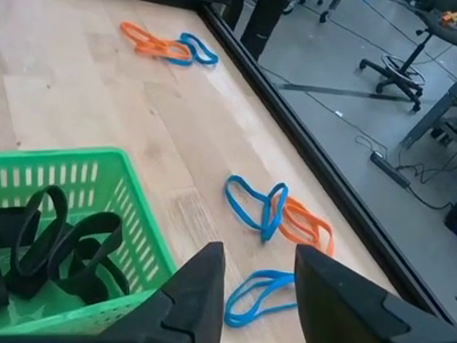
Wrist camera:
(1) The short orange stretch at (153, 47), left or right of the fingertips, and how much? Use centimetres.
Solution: left: 10.4
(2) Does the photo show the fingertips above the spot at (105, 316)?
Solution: yes
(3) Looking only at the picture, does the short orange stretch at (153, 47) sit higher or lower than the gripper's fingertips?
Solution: higher
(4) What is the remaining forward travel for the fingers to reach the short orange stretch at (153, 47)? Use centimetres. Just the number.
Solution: 40.8
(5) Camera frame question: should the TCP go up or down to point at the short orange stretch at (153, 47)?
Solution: up
